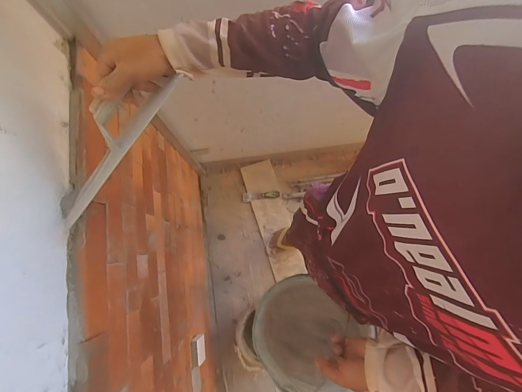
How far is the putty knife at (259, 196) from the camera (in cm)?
142.1
